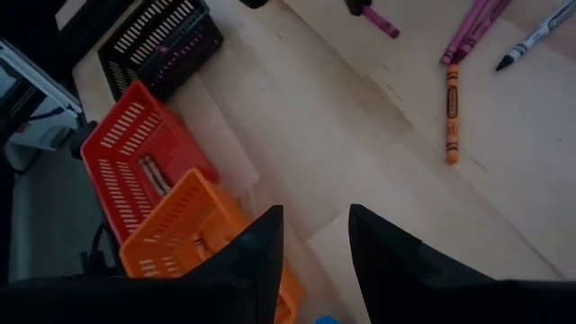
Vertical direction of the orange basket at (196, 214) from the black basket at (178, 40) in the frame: down
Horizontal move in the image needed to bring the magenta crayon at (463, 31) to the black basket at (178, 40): left.
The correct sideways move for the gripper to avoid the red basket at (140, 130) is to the right.
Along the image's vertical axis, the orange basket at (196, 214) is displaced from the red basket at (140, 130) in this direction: down.
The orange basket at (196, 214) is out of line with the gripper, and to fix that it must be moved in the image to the right.
